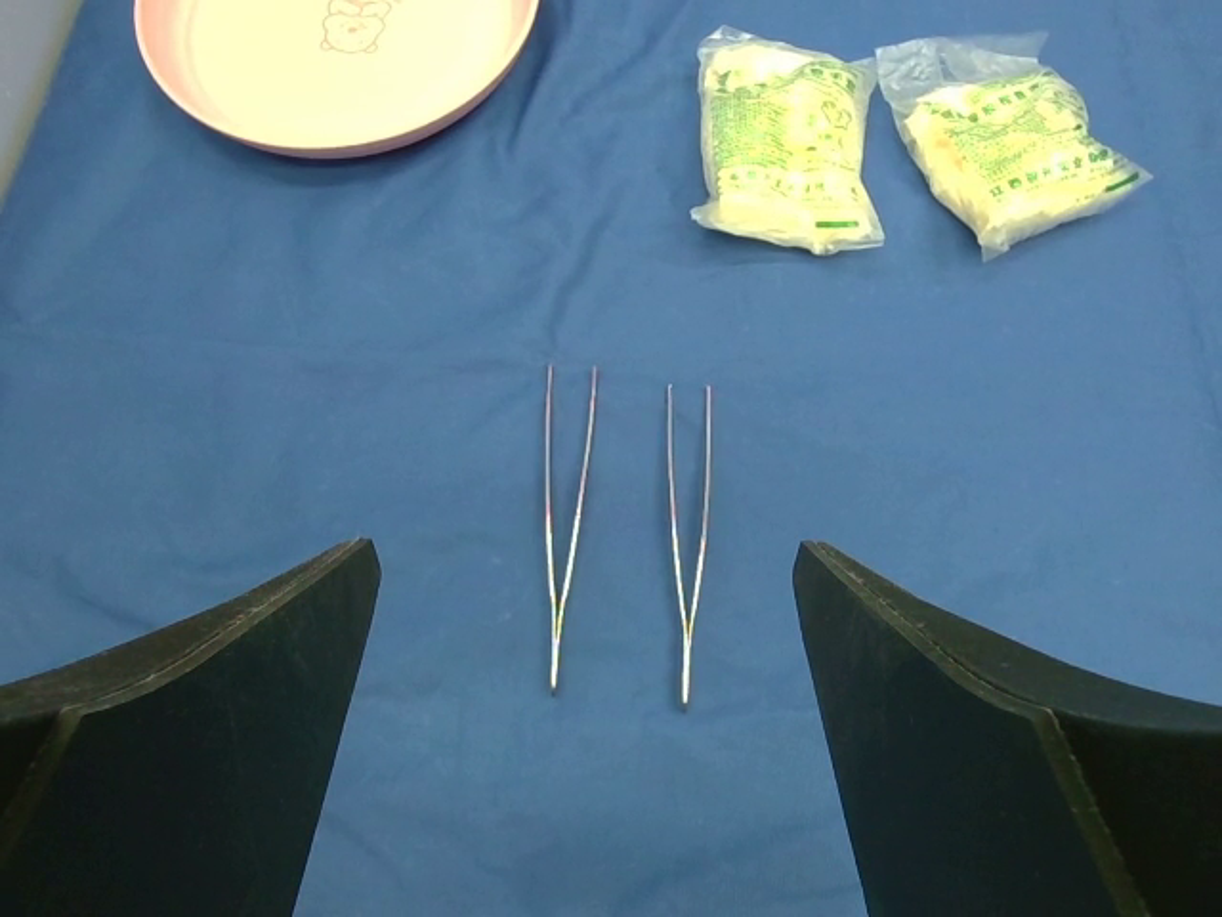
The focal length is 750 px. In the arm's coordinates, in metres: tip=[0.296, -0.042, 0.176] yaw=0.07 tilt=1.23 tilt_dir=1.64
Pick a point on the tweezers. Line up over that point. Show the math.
Tweezers: at (558, 600)
Where the gripper would land: (600, 650)
Error right in the picture ~ -0.017 m
Error up in the picture ~ 0.019 m
Picture right, in the arm's axes = (cos(yaw), sin(yaw)) = (cos(0.07), sin(0.07)) = (0.998, 0.070)
Picture up, in the arm's axes = (-sin(yaw), cos(yaw)) = (-0.070, 0.998)
Move = error right * picture right + error up * picture up = -0.017 * (0.998, 0.070) + 0.019 * (-0.070, 0.998) = (-0.018, 0.018) m
Goal = tip + move = (0.296, -0.042) + (-0.018, 0.018) = (0.278, -0.024) m
Length of the move = sqrt((-0.018)**2 + 0.018**2) = 0.025 m
Lined up before the move (within 0.02 m)? 0.025 >= 0.02, so no
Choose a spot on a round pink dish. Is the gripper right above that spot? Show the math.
Round pink dish: at (294, 77)
Where the gripper would land: (600, 650)
Error right in the picture ~ -0.160 m
Error up in the picture ~ 0.292 m
Picture right, in the arm's axes = (cos(yaw), sin(yaw)) = (cos(0.07), sin(0.07)) = (0.998, 0.070)
Picture up, in the arm's axes = (-sin(yaw), cos(yaw)) = (-0.070, 0.998)
Move = error right * picture right + error up * picture up = -0.160 * (0.998, 0.070) + 0.292 * (-0.070, 0.998) = (-0.180, 0.280) m
Goal = tip + move = (0.296, -0.042) + (-0.180, 0.280) = (0.116, 0.238) m
Length of the move = sqrt((-0.180)**2 + 0.280**2) = 0.333 m
Lined up (within 0.02 m)? 0.333 >= 0.02, so no
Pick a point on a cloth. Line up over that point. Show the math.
Cloth: at (270, 358)
Where the gripper would land: (600, 650)
Error right in the picture ~ -0.148 m
Error up in the picture ~ 0.129 m
Picture right, in the arm's axes = (cos(yaw), sin(yaw)) = (cos(0.07), sin(0.07)) = (0.998, 0.070)
Picture up, in the arm's axes = (-sin(yaw), cos(yaw)) = (-0.070, 0.998)
Move = error right * picture right + error up * picture up = -0.148 * (0.998, 0.070) + 0.129 * (-0.070, 0.998) = (-0.157, 0.118) m
Goal = tip + move = (0.296, -0.042) + (-0.157, 0.118) = (0.139, 0.076) m
Length of the move = sqrt((-0.157)**2 + 0.118**2) = 0.196 m
Lined up before the move (within 0.02 m)? 0.196 >= 0.02, so no
